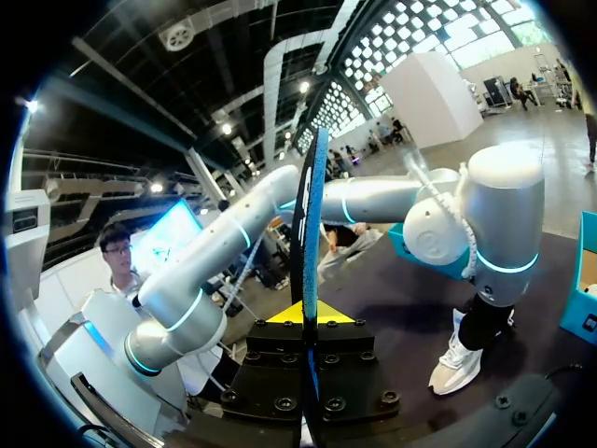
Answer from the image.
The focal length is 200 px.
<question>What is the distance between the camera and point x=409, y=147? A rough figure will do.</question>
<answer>603 centimetres</answer>
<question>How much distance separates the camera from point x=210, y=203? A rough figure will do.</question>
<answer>653 centimetres</answer>
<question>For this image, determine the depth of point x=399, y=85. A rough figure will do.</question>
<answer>429 centimetres</answer>
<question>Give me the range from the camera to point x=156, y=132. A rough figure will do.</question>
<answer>357 centimetres</answer>
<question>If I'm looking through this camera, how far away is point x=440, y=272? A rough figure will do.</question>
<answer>59 centimetres</answer>
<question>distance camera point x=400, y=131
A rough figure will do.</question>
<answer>626 centimetres</answer>
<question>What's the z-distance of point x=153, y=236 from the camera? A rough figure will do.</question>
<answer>159 centimetres</answer>
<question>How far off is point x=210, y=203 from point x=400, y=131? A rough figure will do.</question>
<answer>766 centimetres</answer>
